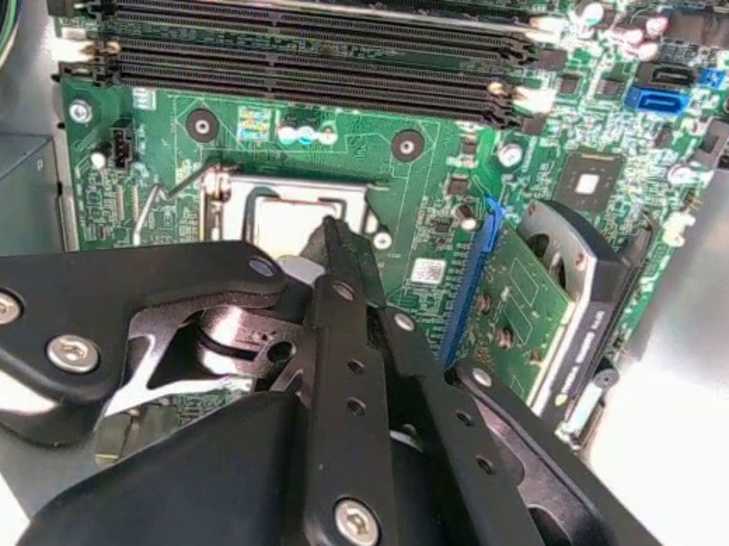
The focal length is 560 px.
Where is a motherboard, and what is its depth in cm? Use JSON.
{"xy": [520, 123], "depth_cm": 18.2}
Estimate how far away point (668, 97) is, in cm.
18.9
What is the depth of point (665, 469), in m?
0.275
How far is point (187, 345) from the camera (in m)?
0.115
